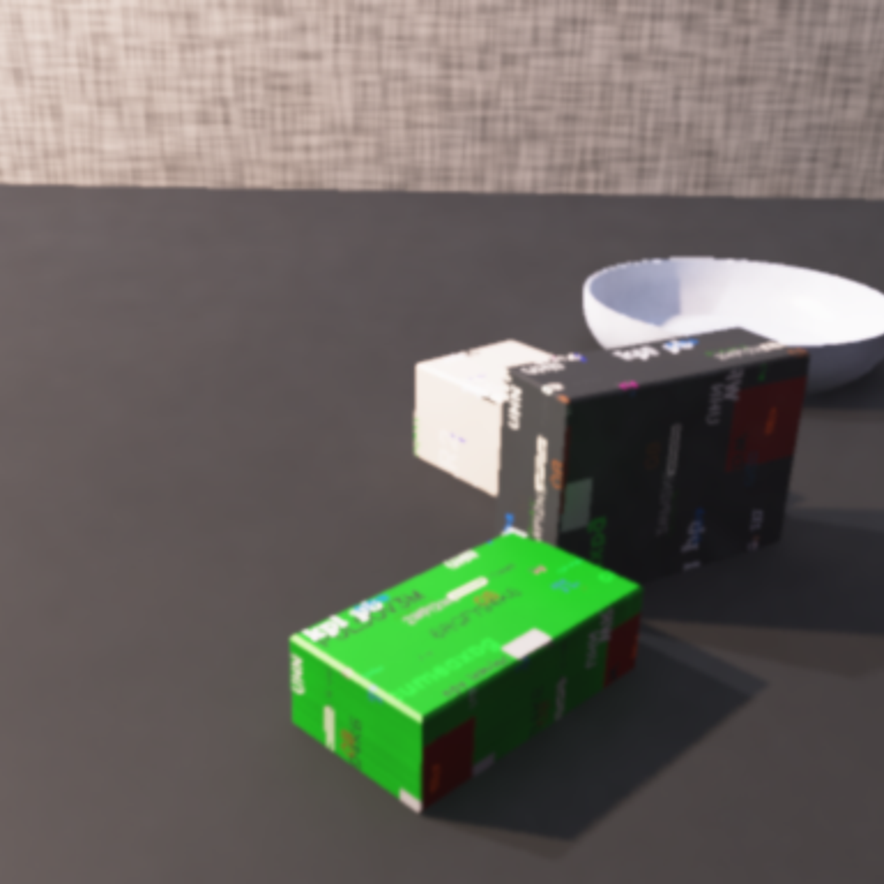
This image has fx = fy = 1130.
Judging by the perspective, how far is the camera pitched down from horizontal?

23°

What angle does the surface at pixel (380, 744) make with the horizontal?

90°

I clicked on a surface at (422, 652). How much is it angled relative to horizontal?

0°

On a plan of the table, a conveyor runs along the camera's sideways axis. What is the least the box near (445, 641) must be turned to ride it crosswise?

44°

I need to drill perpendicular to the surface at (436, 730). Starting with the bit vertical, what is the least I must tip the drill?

89°

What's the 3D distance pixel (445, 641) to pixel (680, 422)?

96 millimeters

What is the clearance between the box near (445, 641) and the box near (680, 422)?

5 millimeters

